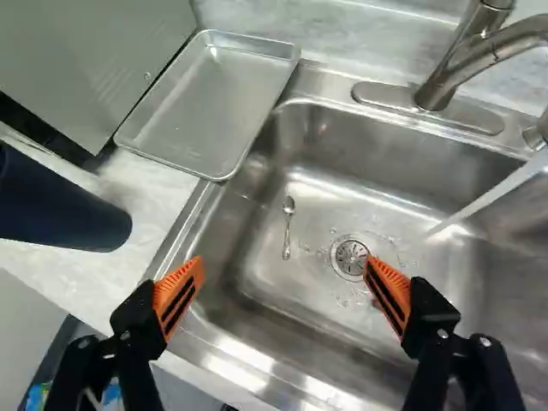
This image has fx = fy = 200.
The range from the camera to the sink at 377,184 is 0.489m.
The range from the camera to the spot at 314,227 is 0.518m.
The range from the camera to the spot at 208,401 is 0.982m.
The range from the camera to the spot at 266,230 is 0.510m.
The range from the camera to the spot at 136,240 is 0.310m.
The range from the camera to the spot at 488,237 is 0.445m.
